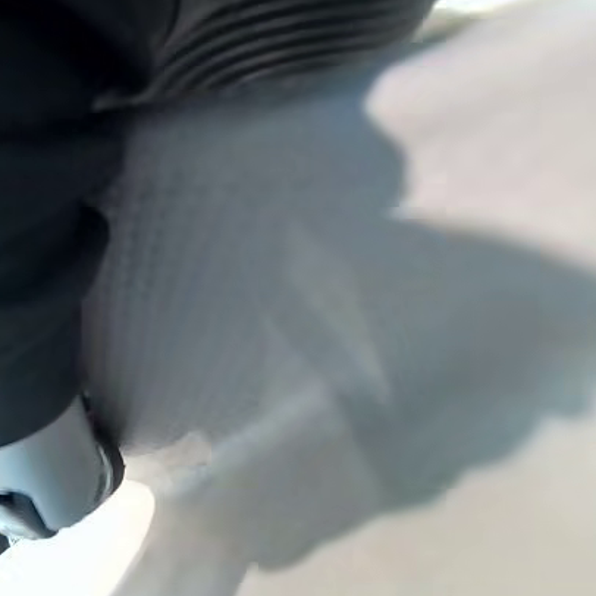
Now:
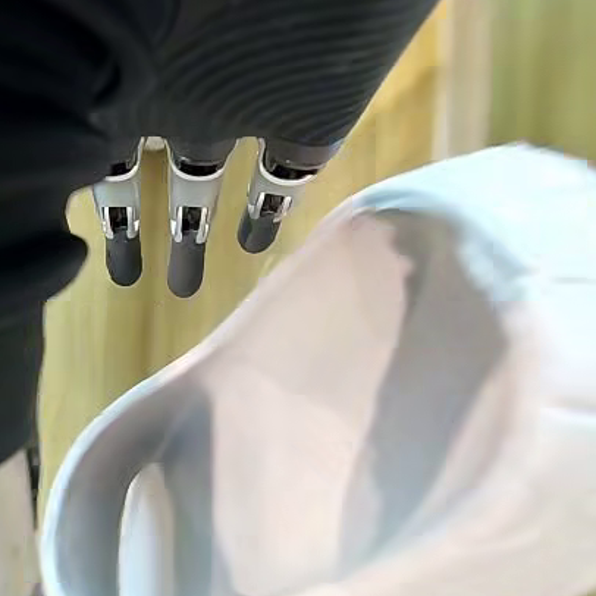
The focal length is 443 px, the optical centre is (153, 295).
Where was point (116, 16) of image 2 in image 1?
on the gripper
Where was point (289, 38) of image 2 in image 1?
on the gripper
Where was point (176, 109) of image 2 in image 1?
on the gripper
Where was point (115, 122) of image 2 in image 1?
on the gripper
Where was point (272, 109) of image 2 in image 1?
on the gripper
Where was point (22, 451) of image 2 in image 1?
on the gripper
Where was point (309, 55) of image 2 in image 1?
on the gripper
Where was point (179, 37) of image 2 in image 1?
on the gripper
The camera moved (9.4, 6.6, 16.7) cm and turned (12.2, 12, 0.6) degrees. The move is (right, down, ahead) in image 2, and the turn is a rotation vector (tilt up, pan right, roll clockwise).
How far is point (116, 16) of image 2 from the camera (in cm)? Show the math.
Same point in image 1: it moves with the camera, so can't triangulate
Estimated depth ≈ 4.6 cm
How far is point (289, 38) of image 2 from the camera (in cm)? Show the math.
Same point in image 1: it moves with the camera, so can't triangulate
Estimated depth ≈ 6.0 cm
